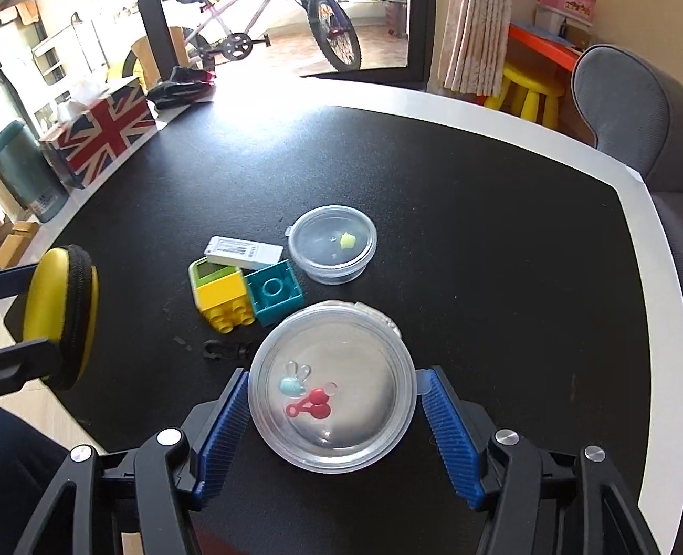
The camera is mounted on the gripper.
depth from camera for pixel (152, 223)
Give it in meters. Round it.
Around 0.28 meters.
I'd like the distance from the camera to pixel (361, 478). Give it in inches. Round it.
That's 6 inches.
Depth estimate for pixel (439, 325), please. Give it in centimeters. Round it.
Its depth is about 20 centimeters.
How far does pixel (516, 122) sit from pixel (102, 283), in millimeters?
That's roughly 527 millimeters.
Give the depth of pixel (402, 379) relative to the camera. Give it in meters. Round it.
I'd estimate 0.11 meters.
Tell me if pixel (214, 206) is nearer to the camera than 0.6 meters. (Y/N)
Y.
